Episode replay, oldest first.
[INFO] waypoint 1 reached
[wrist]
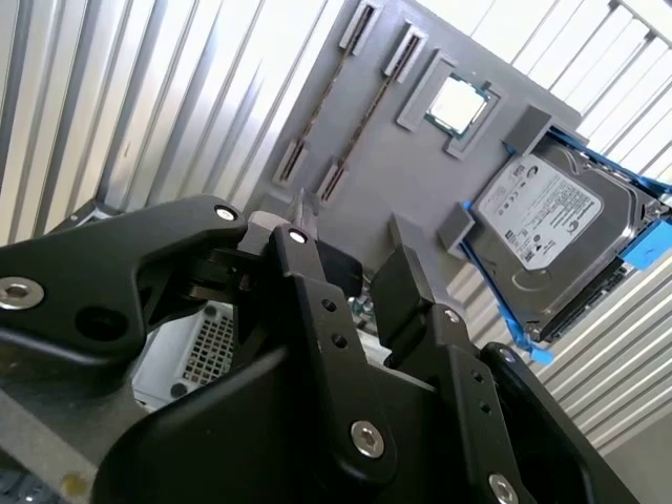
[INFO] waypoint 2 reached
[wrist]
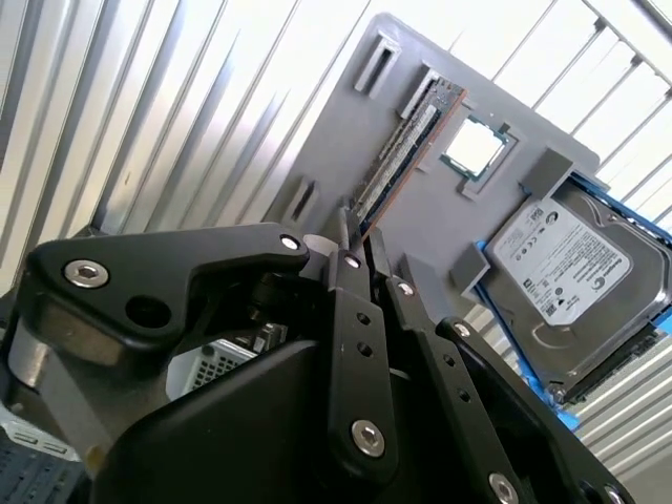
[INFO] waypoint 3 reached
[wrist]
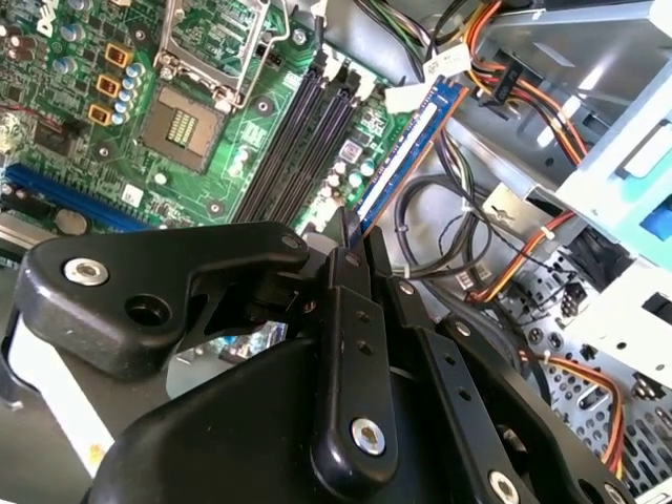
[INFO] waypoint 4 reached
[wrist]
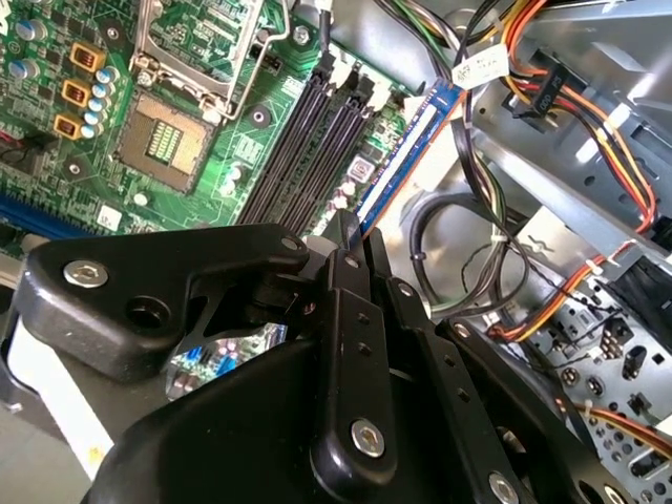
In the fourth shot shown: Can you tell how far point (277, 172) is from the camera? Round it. approximately 9 inches
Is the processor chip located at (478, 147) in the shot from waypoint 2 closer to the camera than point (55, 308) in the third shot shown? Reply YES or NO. NO
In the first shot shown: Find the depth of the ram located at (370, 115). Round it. approximately 12 inches
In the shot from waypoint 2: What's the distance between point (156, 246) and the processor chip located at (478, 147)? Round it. approximately 11 inches
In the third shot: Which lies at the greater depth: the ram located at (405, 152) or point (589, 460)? the ram located at (405, 152)
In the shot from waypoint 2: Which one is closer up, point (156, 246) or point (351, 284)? point (156, 246)
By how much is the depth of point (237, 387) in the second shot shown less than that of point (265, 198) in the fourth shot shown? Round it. 6 inches
